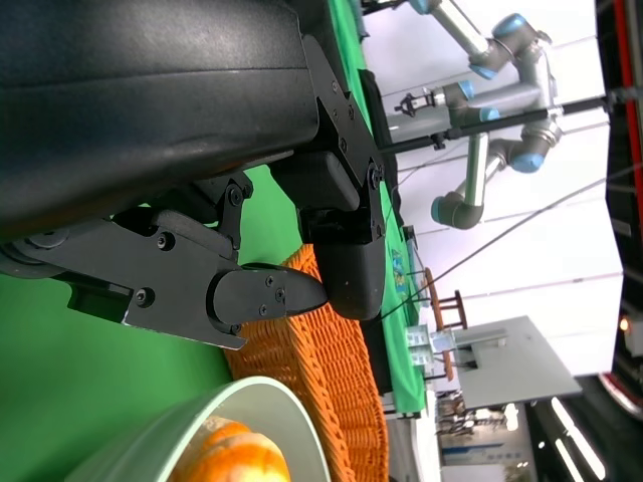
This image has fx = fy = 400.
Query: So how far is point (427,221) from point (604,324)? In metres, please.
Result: 1.11 m.
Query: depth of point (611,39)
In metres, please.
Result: 4.18 m.
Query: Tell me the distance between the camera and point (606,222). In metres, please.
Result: 1.98 m.
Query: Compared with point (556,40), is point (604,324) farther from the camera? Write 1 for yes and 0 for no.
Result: 1
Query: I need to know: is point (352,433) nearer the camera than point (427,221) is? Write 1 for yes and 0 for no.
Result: 1
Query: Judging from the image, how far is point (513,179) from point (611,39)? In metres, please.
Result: 3.55 m.
